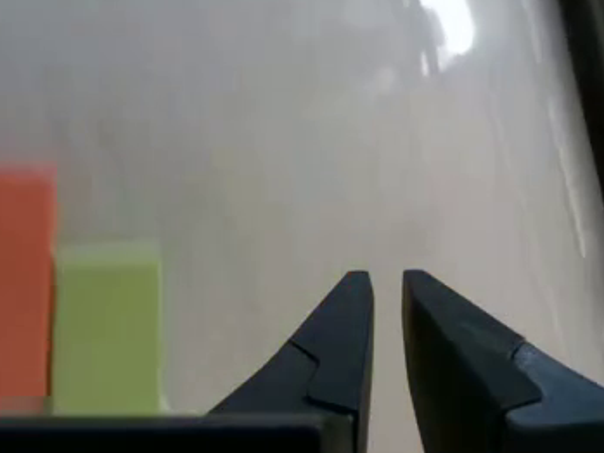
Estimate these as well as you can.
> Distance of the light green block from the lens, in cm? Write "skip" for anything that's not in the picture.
15.9 cm
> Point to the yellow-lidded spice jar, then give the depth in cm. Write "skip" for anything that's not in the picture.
skip
